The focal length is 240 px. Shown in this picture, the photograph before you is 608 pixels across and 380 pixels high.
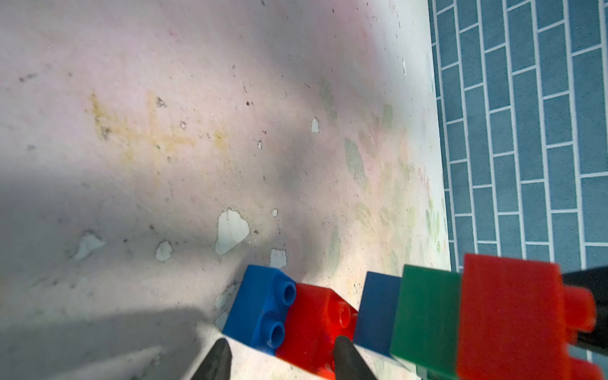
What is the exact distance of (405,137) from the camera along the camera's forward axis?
344 mm

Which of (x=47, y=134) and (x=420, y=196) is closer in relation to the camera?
(x=47, y=134)

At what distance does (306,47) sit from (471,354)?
0.556 ft

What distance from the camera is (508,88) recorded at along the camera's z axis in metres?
0.592

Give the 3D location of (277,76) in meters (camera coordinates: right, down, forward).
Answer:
(-0.016, -0.060, 0.139)

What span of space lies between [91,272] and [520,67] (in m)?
0.774

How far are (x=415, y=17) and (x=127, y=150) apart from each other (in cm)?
53.6

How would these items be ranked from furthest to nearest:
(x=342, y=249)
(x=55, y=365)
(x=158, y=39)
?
(x=342, y=249)
(x=158, y=39)
(x=55, y=365)

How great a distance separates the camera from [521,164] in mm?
593

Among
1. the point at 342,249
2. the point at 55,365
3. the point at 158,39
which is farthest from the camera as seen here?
the point at 342,249

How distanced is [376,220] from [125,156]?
214mm

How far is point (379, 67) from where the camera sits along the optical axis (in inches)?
11.15

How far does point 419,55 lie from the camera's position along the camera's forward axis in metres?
0.467

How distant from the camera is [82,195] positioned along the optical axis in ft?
0.212

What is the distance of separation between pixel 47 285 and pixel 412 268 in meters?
0.119

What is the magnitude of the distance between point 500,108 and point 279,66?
65.3cm

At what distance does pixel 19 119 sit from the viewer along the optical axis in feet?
0.184

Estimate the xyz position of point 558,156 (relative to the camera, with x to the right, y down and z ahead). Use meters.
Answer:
(0.520, -0.063, 0.561)

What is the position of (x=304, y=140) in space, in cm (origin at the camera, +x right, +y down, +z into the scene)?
(-0.1, -2.9, 15.5)

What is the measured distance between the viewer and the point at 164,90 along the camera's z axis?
8.6 centimetres

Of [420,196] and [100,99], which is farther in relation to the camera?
[420,196]

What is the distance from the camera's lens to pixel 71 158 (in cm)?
6.3
